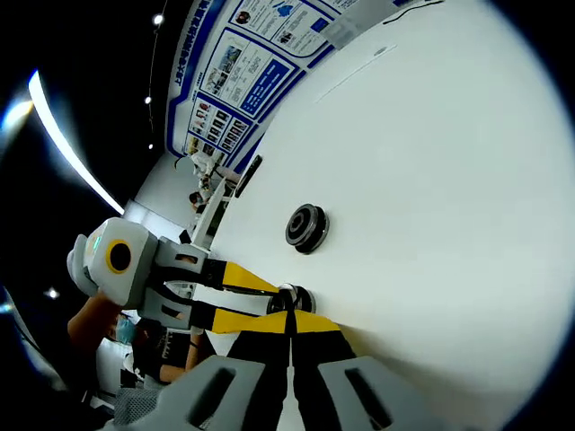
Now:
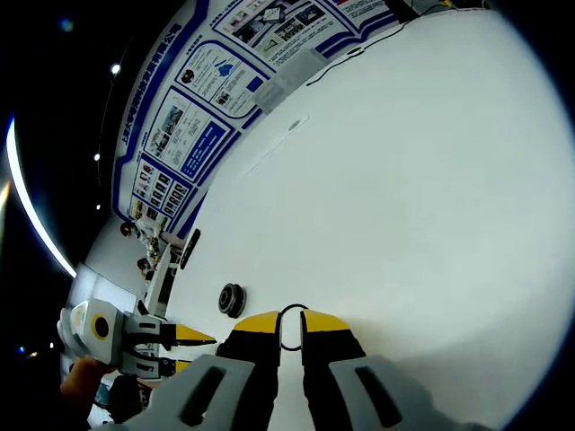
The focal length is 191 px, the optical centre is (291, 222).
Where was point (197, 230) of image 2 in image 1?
[258, 156]
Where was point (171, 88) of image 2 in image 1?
[225, 29]
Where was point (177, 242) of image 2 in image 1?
[233, 177]
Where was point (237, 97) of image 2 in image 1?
[301, 36]
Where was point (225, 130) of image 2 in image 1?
[289, 69]
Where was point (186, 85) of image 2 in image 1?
[242, 26]
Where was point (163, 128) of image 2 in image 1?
[219, 67]
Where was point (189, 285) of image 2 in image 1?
[244, 214]
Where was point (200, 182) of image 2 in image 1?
[261, 119]
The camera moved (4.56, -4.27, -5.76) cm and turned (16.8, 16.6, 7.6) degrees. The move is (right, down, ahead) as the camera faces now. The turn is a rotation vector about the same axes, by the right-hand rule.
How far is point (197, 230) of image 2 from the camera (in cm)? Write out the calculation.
Same point in image 1: (258, 156)
Lens distortion: too large to triangulate
Depth ≈ 63.1 cm
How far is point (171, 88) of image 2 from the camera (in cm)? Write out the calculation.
Same point in image 1: (225, 29)
Lens distortion: too large to triangulate
Depth ≈ 147.3 cm
